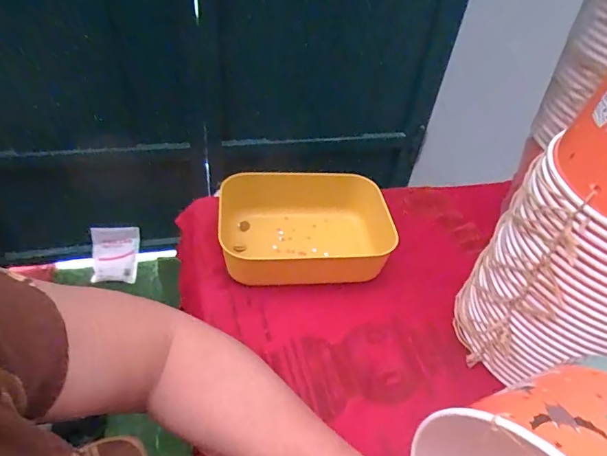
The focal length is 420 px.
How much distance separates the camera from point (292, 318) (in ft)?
1.391

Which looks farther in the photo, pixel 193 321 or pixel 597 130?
pixel 193 321

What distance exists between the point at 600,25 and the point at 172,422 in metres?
0.509

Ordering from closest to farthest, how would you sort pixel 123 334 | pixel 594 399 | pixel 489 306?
pixel 594 399
pixel 123 334
pixel 489 306

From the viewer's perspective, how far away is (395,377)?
0.394 meters

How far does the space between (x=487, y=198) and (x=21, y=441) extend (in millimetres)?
600

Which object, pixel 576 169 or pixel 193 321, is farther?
pixel 193 321

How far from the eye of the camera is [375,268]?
45.7 centimetres

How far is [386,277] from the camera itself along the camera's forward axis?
18.92 inches

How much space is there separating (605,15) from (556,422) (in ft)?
1.211

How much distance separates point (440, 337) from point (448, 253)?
0.133 m

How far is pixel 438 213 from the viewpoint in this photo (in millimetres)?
577

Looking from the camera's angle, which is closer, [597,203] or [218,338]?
[597,203]

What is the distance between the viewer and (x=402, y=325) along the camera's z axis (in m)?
0.439

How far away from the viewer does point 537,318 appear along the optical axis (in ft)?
1.116

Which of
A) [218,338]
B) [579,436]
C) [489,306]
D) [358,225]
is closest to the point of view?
[579,436]

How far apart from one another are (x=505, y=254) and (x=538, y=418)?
0.164 meters

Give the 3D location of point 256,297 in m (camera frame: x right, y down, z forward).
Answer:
(-0.050, 0.074, 0.442)

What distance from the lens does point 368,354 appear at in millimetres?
409

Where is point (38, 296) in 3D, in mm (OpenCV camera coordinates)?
(-164, 42, 258)

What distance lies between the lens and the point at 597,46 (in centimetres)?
40.1

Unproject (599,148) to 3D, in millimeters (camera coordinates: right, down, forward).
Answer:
(194, -52, 275)

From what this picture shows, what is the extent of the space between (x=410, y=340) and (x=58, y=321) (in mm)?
316
